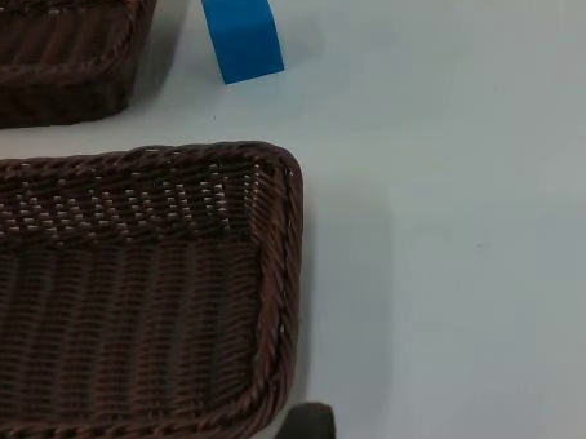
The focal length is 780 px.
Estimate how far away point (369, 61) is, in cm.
62.2
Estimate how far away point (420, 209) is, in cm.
51.7
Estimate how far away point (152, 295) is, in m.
0.48
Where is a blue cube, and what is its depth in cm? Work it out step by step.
Position in the image: (243, 31)
Edge pixels: (212, 41), (276, 25)
Size in pixels = sqrt((276 - 212)^2 + (41 - 25)^2) = 66 px
Real size ≈ 4.9 cm
Depth = focal length * real size / size in pixels = 780 * 4.9 / 66 = 57.9 cm
